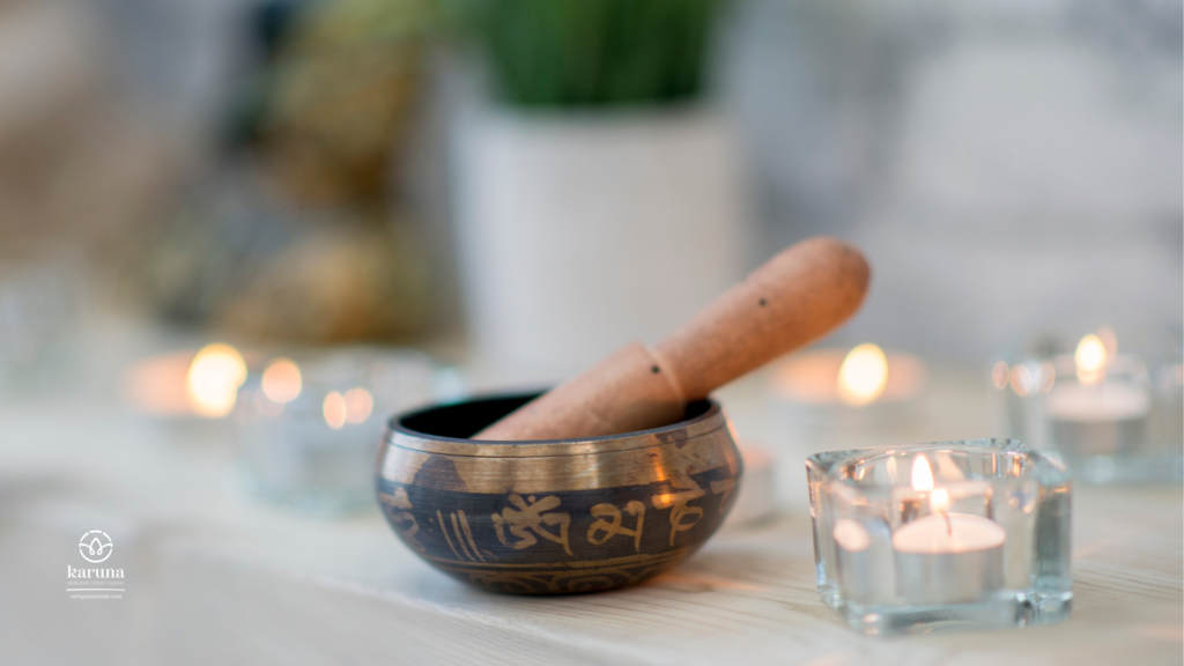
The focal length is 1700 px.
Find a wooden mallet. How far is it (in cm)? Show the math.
Position in the image: (703, 347)
Opposite edges: (476, 436), (867, 266)
Size in the image = √((867 − 476)² + (436 − 266)²) = 426 px
Physical size ≈ 14.5 cm
Distance from the camera = focal length × physical size ÷ size in the image = 1700 × 14.5 ÷ 426 = 57.9 cm
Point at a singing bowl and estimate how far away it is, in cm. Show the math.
Position in the image: (554, 497)
Opposite edges: (380, 494), (732, 497)
Size in the image = √((732 − 380)² + (497 − 494)²) = 352 px
Physical size ≈ 11.3 cm
Distance from the camera = focal length × physical size ÷ size in the image = 1700 × 11.3 ÷ 352 = 54.6 cm
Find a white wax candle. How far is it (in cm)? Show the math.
Position in the image: (948, 534)
Opposite edges: (892, 537), (1005, 532)
Size in the image = √((1005 − 892)² + (537 − 532)²) = 113 px
Physical size ≈ 3.4 cm
Distance from the camera = focal length × physical size ÷ size in the image = 1700 × 3.4 ÷ 113 = 51.2 cm
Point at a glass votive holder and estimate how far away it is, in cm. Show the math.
Position in the image: (941, 537)
Opposite edges: (814, 530), (1067, 541)
Size in the image = √((1067 − 814)² + (541 − 530)²) = 253 px
Physical size ≈ 7.7 cm
Distance from the camera = focal length × physical size ÷ size in the image = 1700 × 7.7 ÷ 253 = 51.7 cm
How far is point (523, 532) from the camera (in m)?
0.54
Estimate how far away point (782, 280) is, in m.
0.57
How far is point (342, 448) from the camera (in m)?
0.71
